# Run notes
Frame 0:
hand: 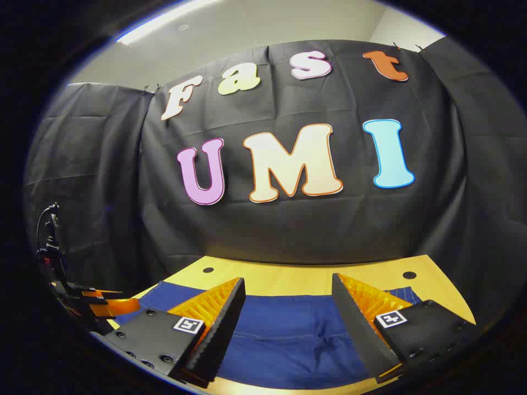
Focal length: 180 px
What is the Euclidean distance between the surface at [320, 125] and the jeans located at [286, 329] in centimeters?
Around 72.9 centimetres.
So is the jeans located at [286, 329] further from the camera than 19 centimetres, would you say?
Yes.
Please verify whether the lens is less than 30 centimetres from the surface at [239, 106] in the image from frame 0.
No.
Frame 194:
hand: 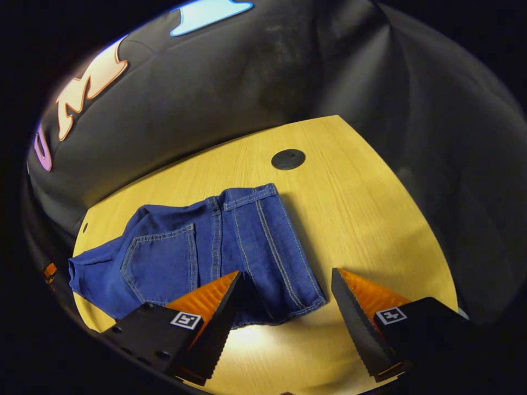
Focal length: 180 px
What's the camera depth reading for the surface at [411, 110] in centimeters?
Around 20.6 centimetres.
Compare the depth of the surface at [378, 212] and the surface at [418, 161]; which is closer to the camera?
The surface at [378, 212].
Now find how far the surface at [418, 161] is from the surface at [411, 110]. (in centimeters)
Around 13.9 centimetres.
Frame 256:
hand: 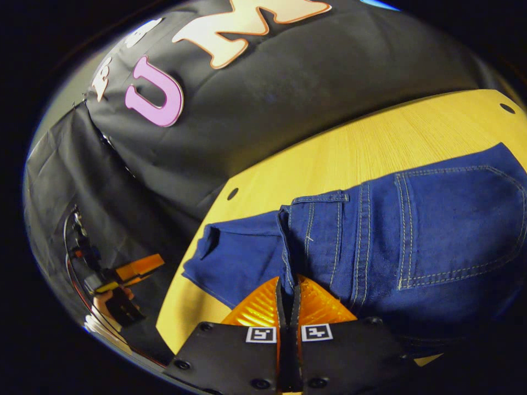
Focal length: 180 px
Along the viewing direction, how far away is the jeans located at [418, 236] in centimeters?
Around 8.0 centimetres.
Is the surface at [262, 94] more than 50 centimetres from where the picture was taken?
No.
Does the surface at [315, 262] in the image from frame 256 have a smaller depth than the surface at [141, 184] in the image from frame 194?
Yes.
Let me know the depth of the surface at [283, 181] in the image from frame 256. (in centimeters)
Around 36.4 centimetres.
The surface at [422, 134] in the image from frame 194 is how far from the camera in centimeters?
Around 22.7 centimetres.
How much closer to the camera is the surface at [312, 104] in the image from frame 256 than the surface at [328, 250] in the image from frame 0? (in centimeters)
27.9 centimetres.
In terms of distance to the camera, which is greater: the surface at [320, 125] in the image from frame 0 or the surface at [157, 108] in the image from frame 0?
The surface at [157, 108] in the image from frame 0.
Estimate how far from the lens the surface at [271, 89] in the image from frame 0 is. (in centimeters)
Around 60.4 centimetres.
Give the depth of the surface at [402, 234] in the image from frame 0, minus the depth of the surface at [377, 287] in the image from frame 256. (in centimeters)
42.7 centimetres.
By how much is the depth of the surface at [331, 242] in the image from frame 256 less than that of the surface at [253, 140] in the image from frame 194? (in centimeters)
22.3 centimetres.
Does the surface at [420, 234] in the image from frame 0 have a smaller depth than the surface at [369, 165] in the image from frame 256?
No.
